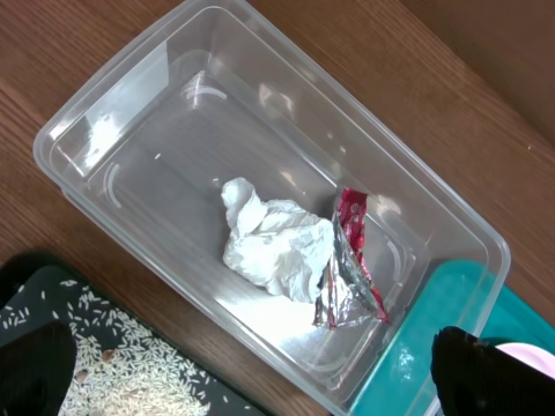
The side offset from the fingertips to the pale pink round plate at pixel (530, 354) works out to 28.4cm right.
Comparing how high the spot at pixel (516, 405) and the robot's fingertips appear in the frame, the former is lower.
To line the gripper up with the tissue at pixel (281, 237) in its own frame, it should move 2.2cm right and 8.8cm down.
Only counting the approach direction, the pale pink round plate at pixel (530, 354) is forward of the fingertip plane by 20.9cm.
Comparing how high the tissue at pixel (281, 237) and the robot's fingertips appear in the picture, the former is higher.
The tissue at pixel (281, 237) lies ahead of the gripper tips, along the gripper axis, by 20.3cm.
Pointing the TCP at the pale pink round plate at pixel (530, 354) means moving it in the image down.
